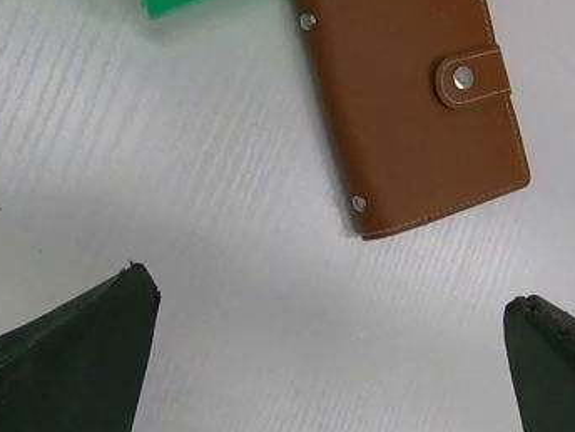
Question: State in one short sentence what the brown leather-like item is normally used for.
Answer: It is normally used for keeping cards or similar small items together.

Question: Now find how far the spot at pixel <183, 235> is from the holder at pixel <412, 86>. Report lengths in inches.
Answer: 4.2 in

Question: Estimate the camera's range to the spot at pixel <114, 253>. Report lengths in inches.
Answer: 9.7 in

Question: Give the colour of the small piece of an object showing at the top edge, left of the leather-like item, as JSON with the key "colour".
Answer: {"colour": "green"}

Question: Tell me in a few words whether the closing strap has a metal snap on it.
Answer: Yes, a silvery metal snap.

